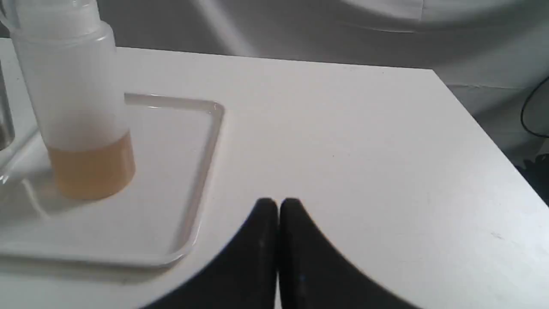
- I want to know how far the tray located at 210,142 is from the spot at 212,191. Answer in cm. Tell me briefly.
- They're about 8.7 cm apart.
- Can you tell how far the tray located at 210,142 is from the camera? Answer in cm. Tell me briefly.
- Roughly 44.9 cm.
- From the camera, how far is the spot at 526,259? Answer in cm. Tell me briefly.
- That's 35.8 cm.
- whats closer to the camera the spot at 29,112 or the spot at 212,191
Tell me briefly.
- The spot at 212,191 is in front.
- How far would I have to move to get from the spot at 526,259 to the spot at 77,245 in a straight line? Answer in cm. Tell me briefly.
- ~39.4 cm
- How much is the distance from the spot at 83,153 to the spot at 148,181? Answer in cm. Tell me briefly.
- Just about 6.9 cm.
